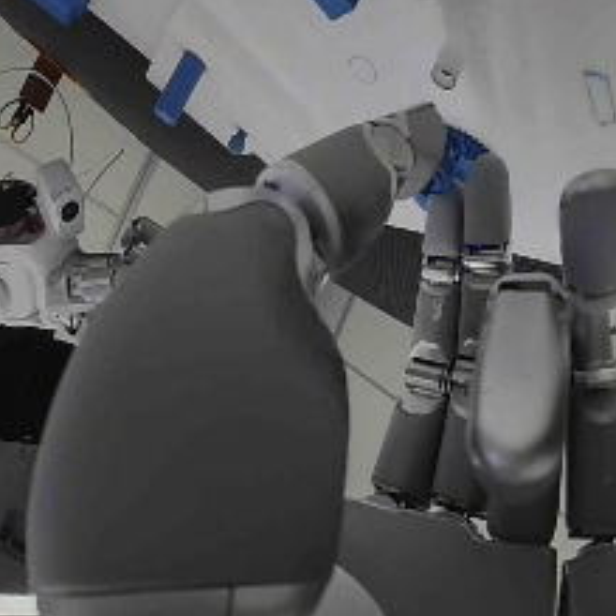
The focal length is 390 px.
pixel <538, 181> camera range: 145mm
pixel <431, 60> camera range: 124mm
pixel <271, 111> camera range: 223mm
